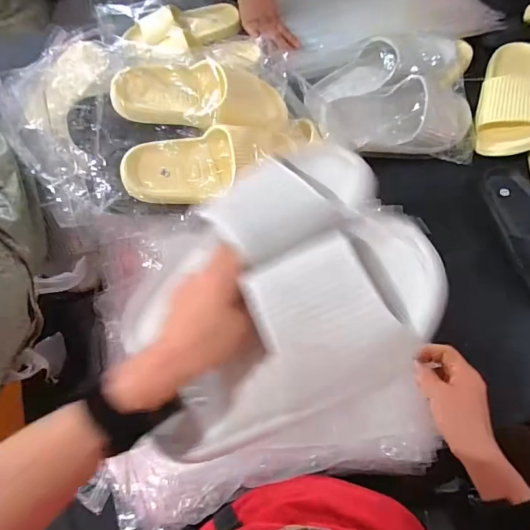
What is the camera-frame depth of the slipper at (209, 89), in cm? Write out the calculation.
Edge pixels: (109, 93), (279, 94)
Real size parallel to the image plane ≈ 24.1 cm
Apparent size = sqrt((279 - 109)^2 + (94 - 93)^2) = 170 px
Focal length ≈ 380 px
Distance = focal length * real size / apparent size = 380 * 24.1 / 170 = 53.9 cm
